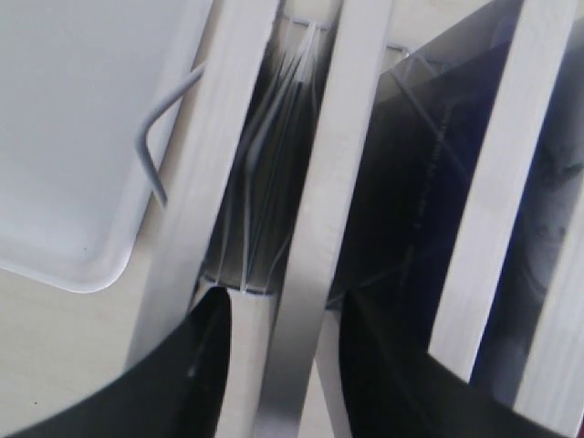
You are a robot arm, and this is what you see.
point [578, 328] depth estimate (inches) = 4
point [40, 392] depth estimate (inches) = 13
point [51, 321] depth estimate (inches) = 12
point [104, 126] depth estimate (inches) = 12
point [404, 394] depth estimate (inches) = 3
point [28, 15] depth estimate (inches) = 12
